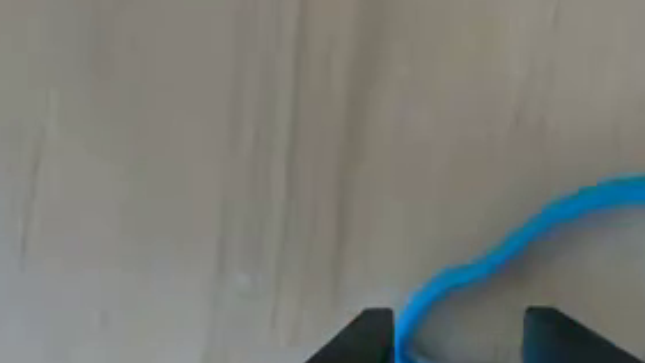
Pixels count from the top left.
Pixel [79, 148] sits 13 cm from the camera.
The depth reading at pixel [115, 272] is 13 cm.
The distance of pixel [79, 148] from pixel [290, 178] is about 3 cm.
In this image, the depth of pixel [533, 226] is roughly 12 cm.
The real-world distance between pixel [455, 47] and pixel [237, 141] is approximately 4 cm.
